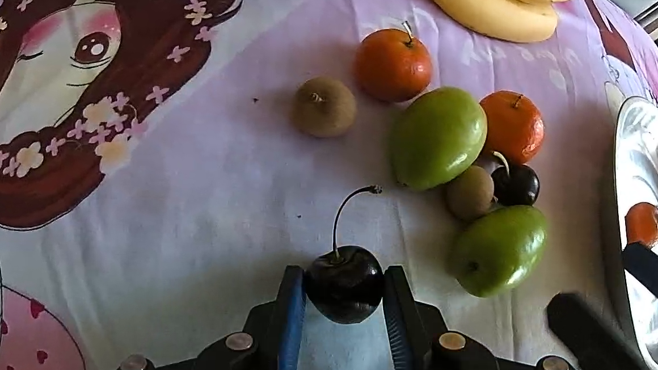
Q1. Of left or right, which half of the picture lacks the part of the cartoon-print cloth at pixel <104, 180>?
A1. Right.

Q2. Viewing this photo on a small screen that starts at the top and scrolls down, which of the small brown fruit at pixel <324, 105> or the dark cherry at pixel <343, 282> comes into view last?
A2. The dark cherry.

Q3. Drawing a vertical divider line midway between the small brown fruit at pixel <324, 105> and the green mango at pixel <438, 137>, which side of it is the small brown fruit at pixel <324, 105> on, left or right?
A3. Left.

